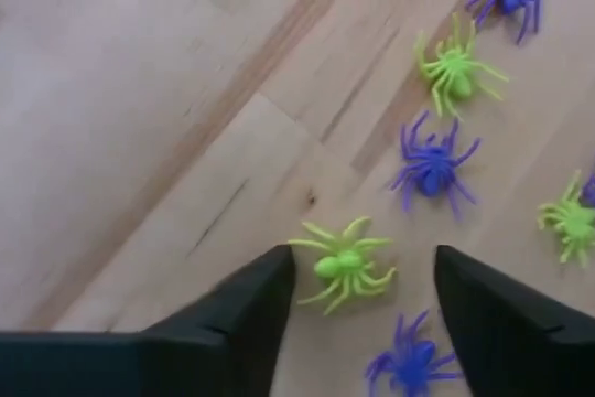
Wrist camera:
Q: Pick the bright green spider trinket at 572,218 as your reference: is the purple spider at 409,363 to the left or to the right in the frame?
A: left
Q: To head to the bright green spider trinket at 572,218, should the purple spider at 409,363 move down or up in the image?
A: up
